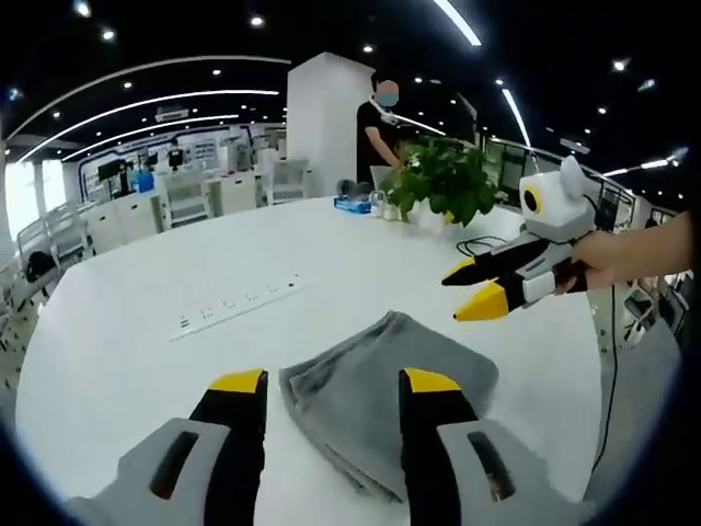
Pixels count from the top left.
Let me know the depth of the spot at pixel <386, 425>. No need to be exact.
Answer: 7 in
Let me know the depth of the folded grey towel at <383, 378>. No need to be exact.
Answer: 9 in
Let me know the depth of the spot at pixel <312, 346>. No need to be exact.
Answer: 11 in
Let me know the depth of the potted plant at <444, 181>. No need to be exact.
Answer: 24 in
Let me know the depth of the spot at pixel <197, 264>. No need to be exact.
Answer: 18 in
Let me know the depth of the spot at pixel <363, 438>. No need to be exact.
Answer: 6 in
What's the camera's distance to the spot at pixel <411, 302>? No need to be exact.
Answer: 15 in
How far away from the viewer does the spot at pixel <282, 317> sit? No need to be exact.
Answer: 13 in
